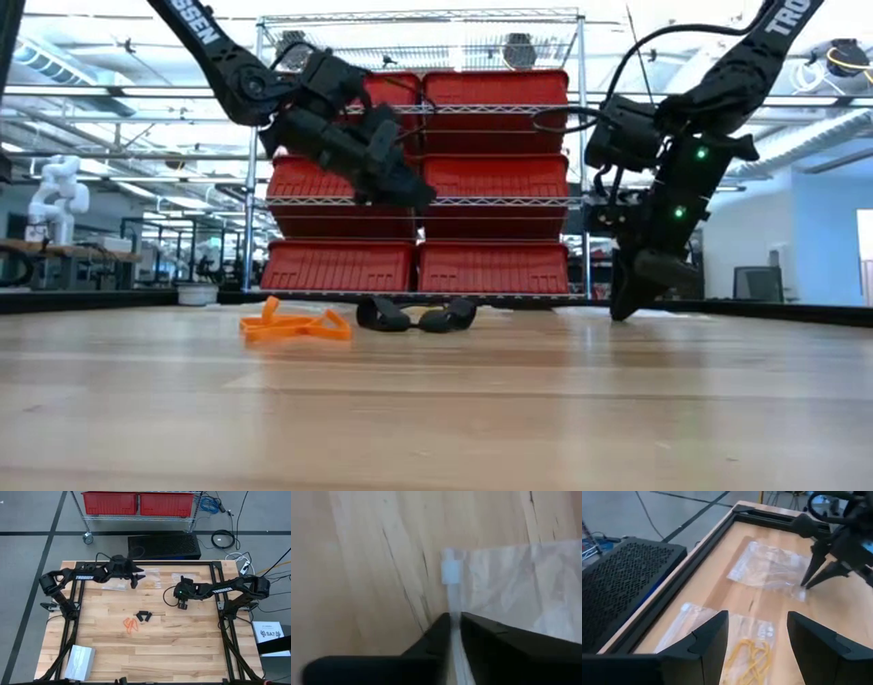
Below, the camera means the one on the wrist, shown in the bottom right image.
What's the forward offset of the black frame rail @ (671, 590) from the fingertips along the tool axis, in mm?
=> 182 millimetres
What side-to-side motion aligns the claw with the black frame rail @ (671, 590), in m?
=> 0.134 metres to the left
